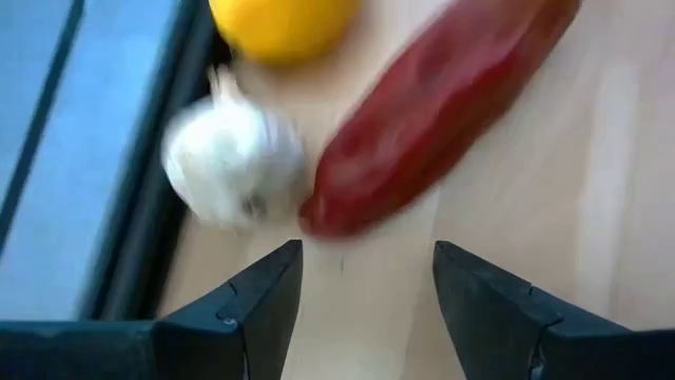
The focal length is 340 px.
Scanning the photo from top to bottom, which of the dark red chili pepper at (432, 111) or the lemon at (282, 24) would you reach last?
The dark red chili pepper.
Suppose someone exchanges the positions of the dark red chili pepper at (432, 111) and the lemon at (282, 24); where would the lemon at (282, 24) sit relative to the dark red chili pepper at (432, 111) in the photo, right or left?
Right.
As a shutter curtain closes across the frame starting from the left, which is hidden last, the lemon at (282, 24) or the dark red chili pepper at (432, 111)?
The dark red chili pepper.
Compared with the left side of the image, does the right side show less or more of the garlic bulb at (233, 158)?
Less.
